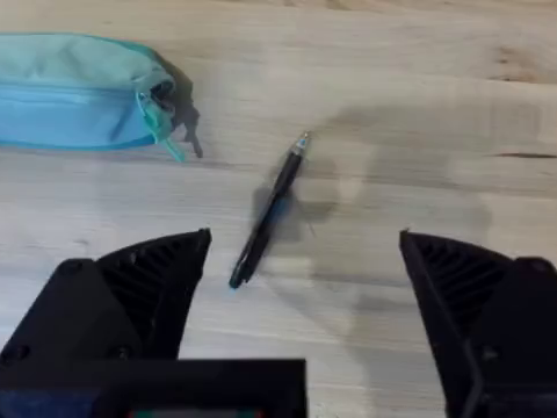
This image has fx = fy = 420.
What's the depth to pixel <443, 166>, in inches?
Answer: 13.7 in
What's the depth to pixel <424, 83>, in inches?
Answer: 13.4 in
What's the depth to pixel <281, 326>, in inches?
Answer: 15.1 in
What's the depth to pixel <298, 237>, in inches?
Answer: 14.5 in
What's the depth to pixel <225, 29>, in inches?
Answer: 13.8 in
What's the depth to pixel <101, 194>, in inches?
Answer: 15.0 in
